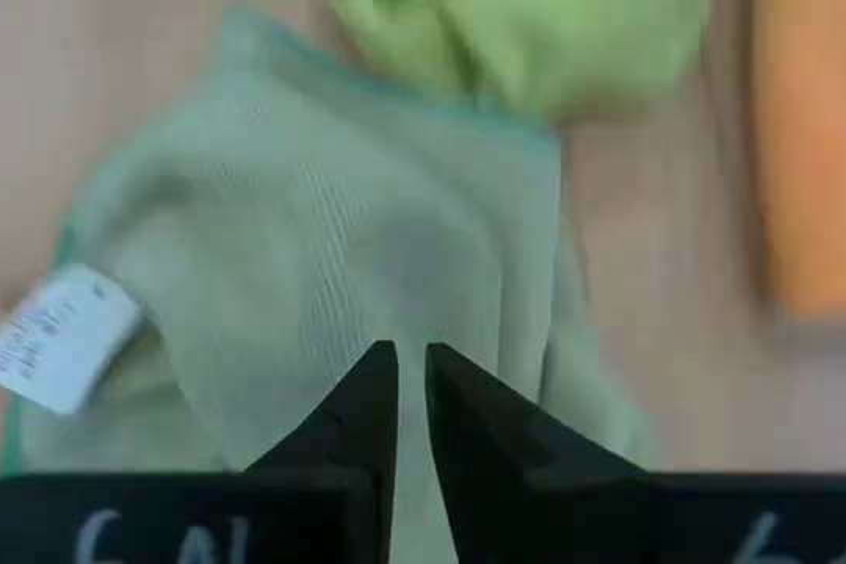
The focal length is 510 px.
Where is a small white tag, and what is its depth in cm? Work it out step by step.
Pixel: (61, 337)
Opposite edges: (20, 394), (103, 276)
Apparent size = sqrt((103 - 20)^2 + (394 - 276)^2) = 144 px
Actual size: about 4.9 cm
Distance from the camera = focal length * actual size / apparent size = 510 * 4.9 / 144 = 17.4 cm
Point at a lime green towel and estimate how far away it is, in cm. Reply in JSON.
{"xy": [545, 57], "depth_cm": 18.0}
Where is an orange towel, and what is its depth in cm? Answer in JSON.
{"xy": [813, 32], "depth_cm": 21.9}
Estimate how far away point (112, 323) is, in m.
0.185
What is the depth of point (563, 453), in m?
0.063
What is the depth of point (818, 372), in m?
0.242
